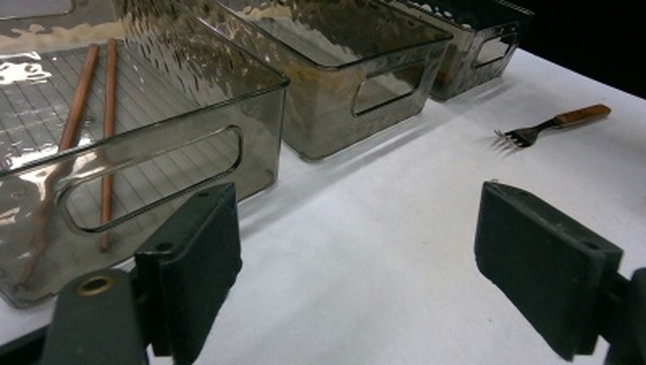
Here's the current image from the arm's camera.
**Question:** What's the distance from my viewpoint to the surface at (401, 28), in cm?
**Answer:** 32.7

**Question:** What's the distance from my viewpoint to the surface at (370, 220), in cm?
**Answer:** 23.0

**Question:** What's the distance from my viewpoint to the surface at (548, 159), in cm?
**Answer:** 31.7

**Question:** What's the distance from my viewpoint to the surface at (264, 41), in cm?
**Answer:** 23.7

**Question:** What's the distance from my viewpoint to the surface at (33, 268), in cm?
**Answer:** 14.8

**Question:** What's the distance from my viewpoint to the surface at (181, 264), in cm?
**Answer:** 6.6

